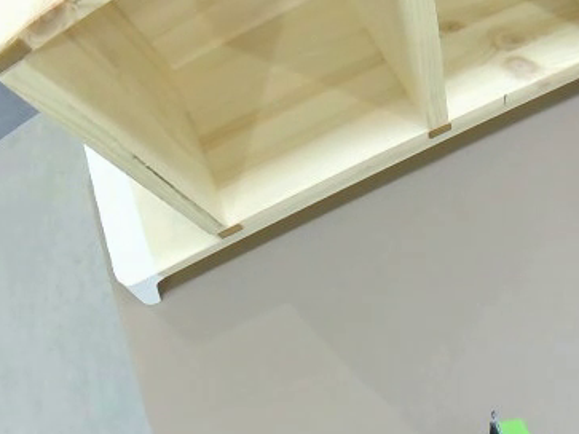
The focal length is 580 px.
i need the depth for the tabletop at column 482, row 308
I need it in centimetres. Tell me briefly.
Roughly 45.9 centimetres.

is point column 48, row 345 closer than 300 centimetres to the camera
Yes.

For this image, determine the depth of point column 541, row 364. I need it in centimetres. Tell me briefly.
Maybe 42.9 centimetres.

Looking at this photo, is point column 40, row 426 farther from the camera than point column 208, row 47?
Yes.

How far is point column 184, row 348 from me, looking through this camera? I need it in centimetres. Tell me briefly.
Estimated at 52.2 centimetres.

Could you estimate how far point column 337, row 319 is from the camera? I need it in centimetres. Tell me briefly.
About 49.1 centimetres from the camera.

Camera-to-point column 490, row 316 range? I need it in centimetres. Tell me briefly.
It's 45.5 centimetres away.

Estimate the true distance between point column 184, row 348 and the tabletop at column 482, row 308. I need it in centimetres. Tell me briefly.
Best guess: 27.1 centimetres.

